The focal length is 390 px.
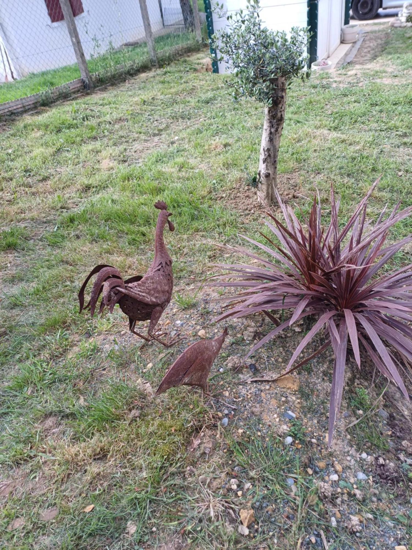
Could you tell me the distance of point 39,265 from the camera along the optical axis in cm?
318

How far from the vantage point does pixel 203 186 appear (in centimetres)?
383

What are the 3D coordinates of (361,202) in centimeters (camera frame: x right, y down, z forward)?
(89, -42, 224)

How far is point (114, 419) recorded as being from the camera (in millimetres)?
1891

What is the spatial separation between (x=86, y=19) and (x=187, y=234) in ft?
29.9

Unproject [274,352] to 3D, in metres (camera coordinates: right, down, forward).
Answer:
(0.38, 0.42, 2.14)

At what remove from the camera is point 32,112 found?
646 centimetres

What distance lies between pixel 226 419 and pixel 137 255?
1675 mm

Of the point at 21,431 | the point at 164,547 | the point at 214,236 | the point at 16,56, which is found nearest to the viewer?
the point at 164,547

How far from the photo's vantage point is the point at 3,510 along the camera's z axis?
5.27ft

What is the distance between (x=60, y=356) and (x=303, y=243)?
158 cm

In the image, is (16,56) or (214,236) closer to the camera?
(214,236)

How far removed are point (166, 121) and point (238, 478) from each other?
16.9 ft

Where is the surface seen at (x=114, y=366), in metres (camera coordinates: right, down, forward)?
(-0.52, 0.52, 2.21)

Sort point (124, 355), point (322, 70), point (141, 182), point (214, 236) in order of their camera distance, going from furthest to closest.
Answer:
1. point (322, 70)
2. point (141, 182)
3. point (214, 236)
4. point (124, 355)

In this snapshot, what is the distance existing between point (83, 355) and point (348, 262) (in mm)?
1609

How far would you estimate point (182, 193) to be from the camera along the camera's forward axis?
3732 mm

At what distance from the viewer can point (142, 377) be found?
2.12 m

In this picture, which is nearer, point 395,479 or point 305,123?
point 395,479

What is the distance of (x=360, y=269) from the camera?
204cm

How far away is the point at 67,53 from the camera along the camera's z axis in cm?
952

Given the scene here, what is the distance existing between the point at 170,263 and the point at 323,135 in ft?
11.1

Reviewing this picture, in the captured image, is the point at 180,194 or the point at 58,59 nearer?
the point at 180,194
